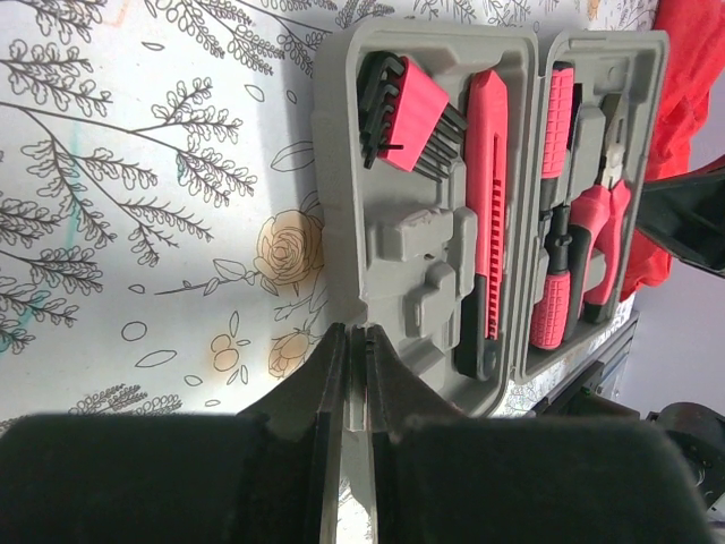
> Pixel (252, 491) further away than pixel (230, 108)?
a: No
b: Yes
a
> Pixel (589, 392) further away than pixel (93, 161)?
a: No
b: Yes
b
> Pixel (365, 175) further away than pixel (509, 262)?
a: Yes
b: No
b
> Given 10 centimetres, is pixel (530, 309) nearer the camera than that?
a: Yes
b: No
b
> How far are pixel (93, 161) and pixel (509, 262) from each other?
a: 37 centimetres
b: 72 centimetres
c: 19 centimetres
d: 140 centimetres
c
